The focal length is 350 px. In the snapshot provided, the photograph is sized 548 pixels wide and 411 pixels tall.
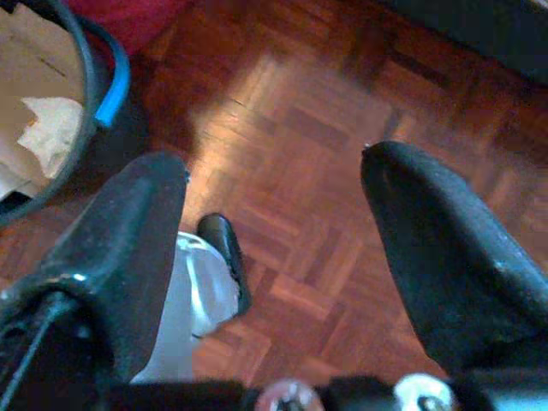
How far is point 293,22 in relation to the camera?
603 millimetres

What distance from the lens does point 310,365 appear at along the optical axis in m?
0.660

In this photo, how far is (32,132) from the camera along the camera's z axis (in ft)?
1.463

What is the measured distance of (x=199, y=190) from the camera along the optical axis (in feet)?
2.066

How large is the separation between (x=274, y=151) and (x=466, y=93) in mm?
370

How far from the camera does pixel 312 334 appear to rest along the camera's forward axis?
654 millimetres

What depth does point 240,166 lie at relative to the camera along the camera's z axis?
62.6 centimetres

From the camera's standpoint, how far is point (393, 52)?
0.617 m

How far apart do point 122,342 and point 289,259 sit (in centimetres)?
59.2

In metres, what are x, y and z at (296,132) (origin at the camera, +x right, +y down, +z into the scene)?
(0.039, -0.125, 0.622)

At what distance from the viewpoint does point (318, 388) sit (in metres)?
0.049

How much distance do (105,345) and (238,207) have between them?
1.888ft

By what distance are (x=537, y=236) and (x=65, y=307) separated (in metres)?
0.821

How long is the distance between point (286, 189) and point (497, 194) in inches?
15.96

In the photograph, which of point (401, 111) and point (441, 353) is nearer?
point (441, 353)

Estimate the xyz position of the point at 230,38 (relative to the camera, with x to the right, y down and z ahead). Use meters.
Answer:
(-0.078, -0.285, 0.601)

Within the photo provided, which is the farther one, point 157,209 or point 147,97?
point 147,97

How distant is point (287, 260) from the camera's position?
2.116ft

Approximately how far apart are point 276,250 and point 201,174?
19.7 cm

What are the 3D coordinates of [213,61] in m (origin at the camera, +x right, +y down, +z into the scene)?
(-0.108, -0.247, 0.604)

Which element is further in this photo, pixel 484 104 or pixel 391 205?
pixel 484 104
